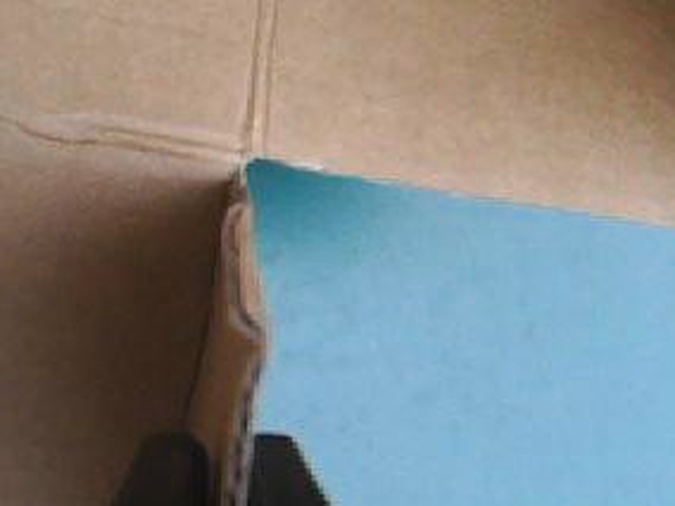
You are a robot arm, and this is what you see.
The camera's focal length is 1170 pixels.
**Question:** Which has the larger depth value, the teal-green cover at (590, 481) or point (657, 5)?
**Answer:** the teal-green cover at (590, 481)

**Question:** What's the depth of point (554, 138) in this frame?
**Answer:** roughly 23.6 cm

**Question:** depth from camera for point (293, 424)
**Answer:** roughly 24.9 cm

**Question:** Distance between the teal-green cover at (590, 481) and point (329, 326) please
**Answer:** roughly 7.8 cm

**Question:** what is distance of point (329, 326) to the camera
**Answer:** roughly 25.2 cm

